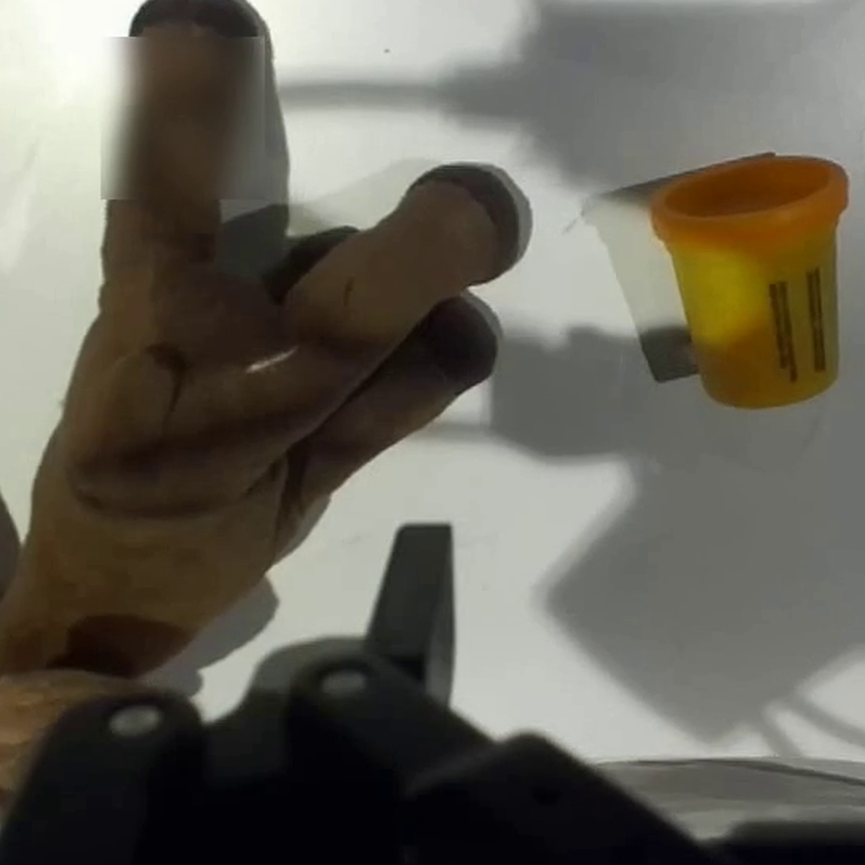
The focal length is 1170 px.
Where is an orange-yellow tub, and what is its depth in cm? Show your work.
Position in the image: (760, 302)
Opposite edges: (750, 157), (750, 407)
Apparent size = 407 − 157 = 250 px
Physical size ≈ 6.9 cm
Distance from the camera = focal length × physical size / apparent size = 1170 × 6.9 / 250 = 32.3 cm
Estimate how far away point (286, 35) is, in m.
0.303
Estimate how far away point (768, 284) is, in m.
0.293
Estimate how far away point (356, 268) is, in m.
0.267
